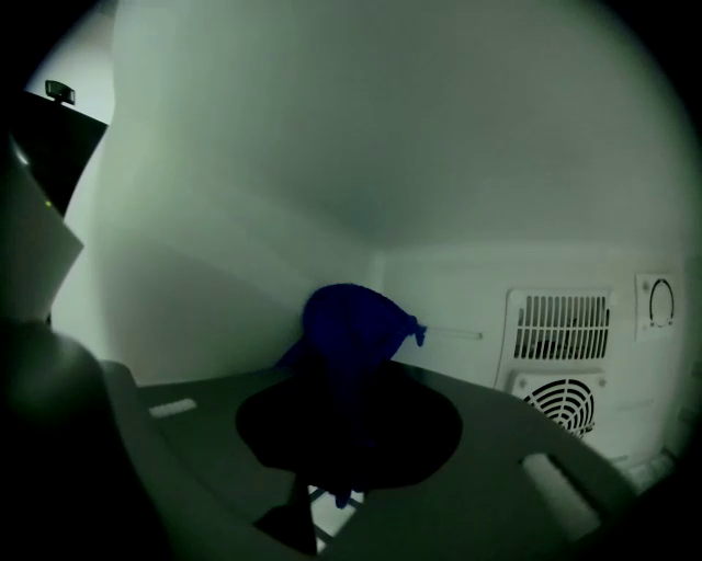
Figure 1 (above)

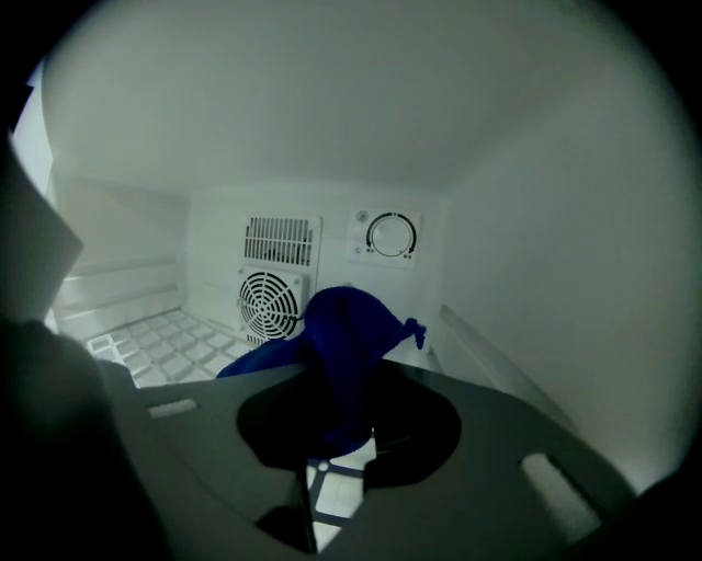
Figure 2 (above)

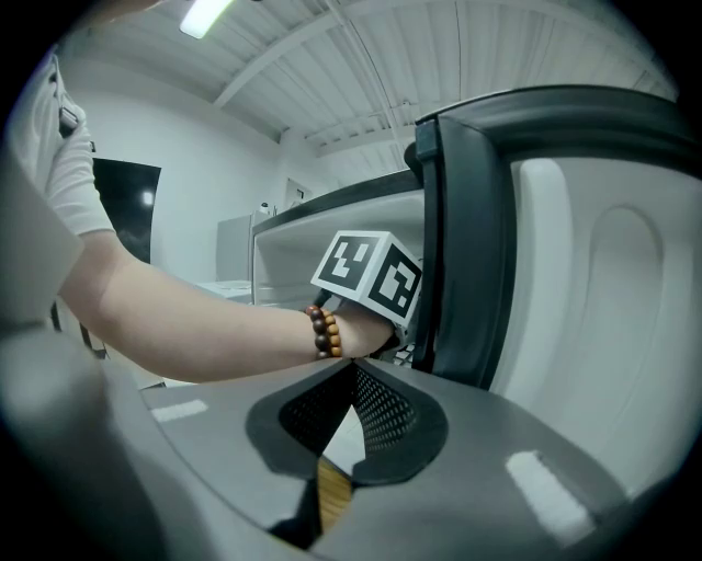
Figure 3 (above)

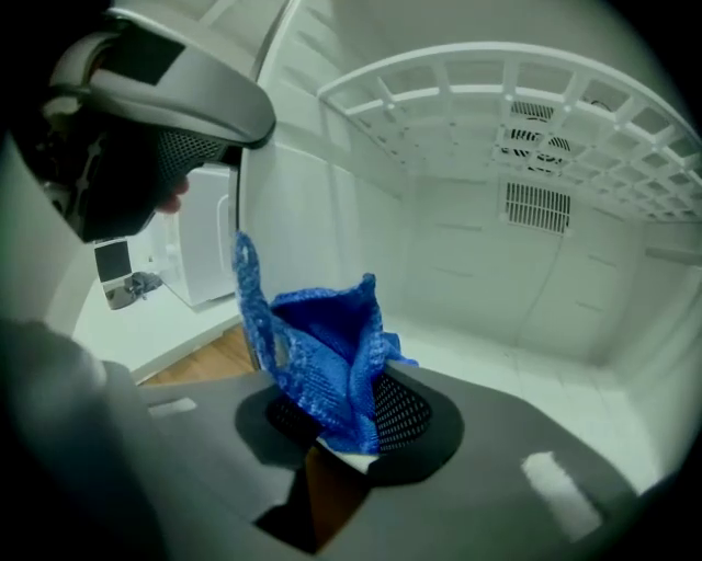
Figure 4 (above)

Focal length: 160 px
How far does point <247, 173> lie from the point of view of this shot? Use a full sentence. From where the picture was taken, point <247, 173> is about 62 mm away.
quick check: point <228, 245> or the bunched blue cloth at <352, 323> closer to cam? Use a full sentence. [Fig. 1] From the camera's viewpoint, the closer of point <228, 245> and the bunched blue cloth at <352, 323> is point <228, 245>.
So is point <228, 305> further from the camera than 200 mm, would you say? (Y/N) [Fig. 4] Y
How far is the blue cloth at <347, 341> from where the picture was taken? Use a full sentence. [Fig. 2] Measured from the camera, the blue cloth at <347, 341> is 88 mm away.
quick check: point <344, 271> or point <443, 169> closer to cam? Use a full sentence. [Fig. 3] Of point <443, 169> and point <344, 271>, the one nearer the lens is point <443, 169>.
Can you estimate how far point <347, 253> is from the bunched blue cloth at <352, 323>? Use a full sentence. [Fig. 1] A straight line from the bunched blue cloth at <352, 323> to point <347, 253> would be 58 mm long.
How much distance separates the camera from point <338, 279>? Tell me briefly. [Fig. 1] The range from the camera to point <338, 279> is 128 mm.
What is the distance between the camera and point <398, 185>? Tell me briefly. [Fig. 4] Measured from the camera, point <398, 185> is 188 mm away.
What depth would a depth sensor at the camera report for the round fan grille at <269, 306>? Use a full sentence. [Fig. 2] The camera sees the round fan grille at <269, 306> at a depth of 167 mm.
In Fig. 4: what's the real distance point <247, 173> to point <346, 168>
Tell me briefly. distance from point <247, 173> to point <346, 168> is roughly 73 mm
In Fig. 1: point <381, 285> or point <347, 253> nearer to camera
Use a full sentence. Between point <381, 285> and point <347, 253>, the lens is nearest to point <347, 253>.
